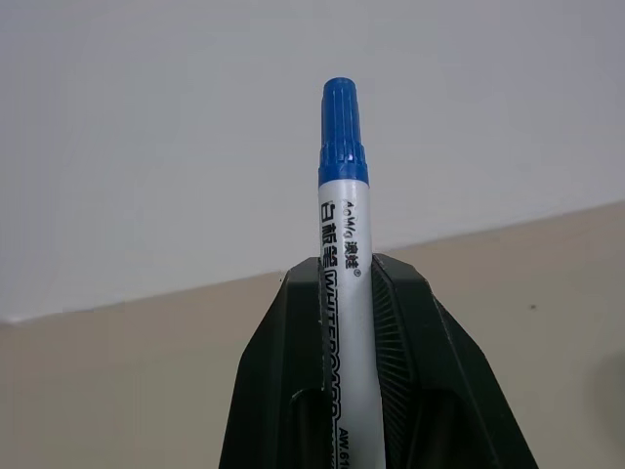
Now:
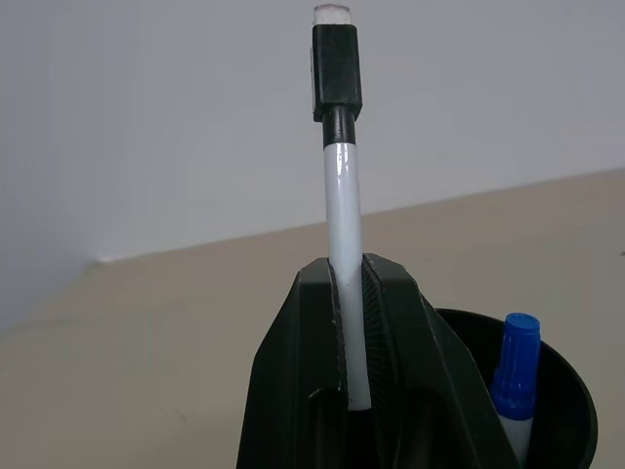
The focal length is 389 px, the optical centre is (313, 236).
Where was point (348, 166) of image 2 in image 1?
moved
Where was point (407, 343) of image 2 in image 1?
on the gripper
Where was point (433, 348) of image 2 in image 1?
on the gripper
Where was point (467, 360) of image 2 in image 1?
on the gripper
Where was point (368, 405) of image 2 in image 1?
on the gripper
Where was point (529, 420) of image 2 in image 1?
out of view
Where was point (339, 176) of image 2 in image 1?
moved
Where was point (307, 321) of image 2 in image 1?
on the gripper
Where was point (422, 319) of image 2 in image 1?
on the gripper
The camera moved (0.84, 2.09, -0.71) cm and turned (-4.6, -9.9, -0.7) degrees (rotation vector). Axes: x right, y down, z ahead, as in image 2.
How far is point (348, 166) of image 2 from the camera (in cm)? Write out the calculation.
In image 1: it moved, so can't triangulate
Depth by eye ≈ 10.3 cm
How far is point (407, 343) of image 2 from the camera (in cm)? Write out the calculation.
In image 1: it moves with the camera, so can't triangulate
Depth by eye ≈ 6.3 cm
